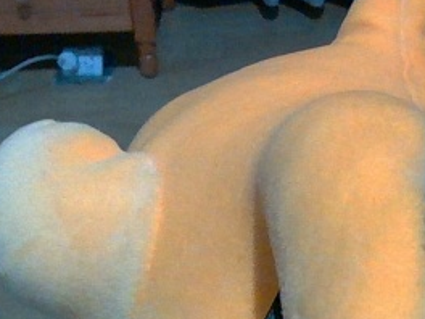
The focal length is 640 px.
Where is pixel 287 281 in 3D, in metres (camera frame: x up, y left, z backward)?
(-0.014, -0.009, -0.076)

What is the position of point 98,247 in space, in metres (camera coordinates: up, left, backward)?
(-0.019, 0.024, -0.144)

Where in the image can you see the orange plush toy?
(251, 206)

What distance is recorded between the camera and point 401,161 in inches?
2.88

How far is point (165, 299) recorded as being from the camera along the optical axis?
0.431ft

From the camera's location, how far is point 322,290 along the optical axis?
0.071 metres

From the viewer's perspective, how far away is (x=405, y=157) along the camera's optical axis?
0.074 m

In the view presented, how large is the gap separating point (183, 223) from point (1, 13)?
4.077 feet

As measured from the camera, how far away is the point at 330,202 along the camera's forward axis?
2.94 inches

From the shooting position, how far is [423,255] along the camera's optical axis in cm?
6.6

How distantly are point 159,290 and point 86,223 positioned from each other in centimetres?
2.6

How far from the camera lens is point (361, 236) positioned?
0.230 ft

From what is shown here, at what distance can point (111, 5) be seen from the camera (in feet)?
4.082
